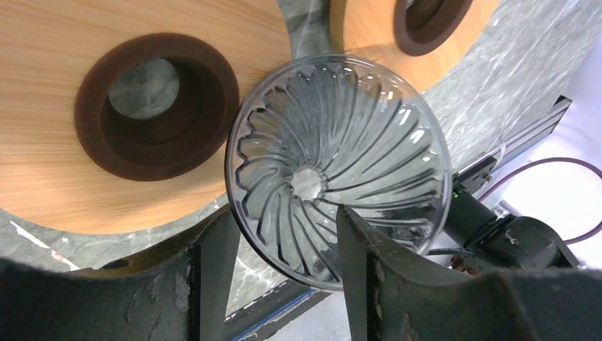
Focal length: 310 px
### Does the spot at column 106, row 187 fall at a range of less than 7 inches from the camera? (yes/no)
yes

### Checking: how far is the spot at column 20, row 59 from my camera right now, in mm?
It's about 85 millimeters away.

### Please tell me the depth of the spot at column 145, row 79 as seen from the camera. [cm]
Approximately 12.8 centimeters.

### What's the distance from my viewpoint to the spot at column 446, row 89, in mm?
About 269 millimeters from the camera.

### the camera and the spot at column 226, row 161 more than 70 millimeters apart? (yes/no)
yes

